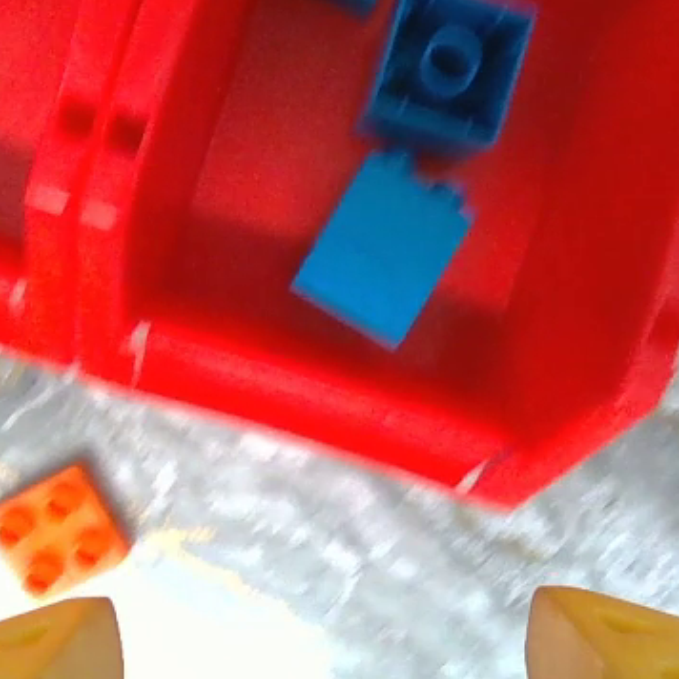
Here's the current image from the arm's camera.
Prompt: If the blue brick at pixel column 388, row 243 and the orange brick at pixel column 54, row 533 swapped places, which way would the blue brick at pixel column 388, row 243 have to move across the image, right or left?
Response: left

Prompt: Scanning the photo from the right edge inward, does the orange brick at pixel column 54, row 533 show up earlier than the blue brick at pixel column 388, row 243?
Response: no

